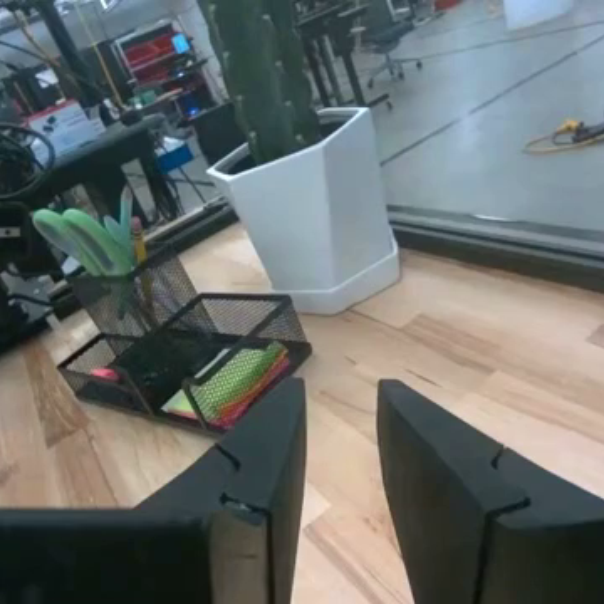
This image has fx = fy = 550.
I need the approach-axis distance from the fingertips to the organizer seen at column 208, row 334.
13.1 inches.
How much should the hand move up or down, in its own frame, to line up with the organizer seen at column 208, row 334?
Down: 5.2 inches.
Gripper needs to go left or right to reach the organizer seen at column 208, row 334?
Left.
